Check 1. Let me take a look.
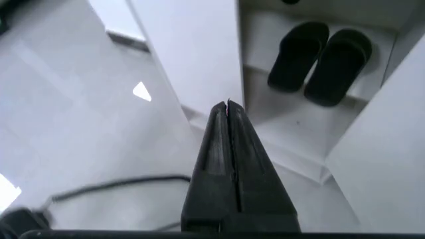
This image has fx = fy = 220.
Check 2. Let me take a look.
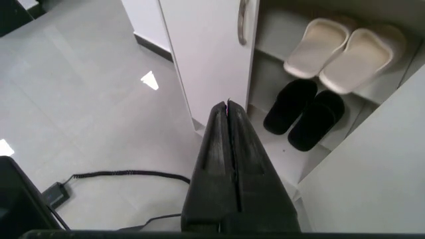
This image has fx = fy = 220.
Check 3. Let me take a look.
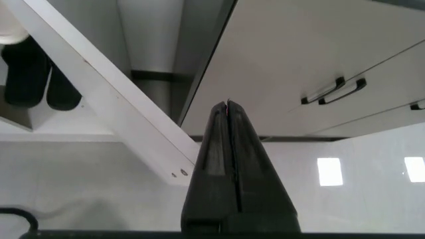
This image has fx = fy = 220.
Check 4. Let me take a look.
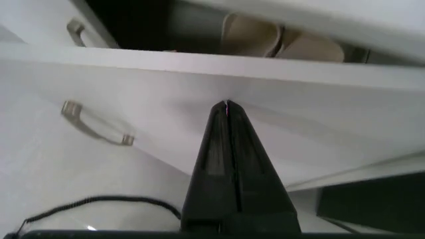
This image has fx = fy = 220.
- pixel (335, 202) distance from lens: 795 millimetres
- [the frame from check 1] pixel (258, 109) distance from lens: 675 millimetres
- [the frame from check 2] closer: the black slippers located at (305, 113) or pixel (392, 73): Pixel (392, 73)
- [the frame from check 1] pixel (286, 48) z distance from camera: 441 millimetres
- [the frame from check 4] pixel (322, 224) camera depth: 862 millimetres
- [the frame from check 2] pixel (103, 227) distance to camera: 780 millimetres
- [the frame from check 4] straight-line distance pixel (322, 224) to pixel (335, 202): 133 millimetres
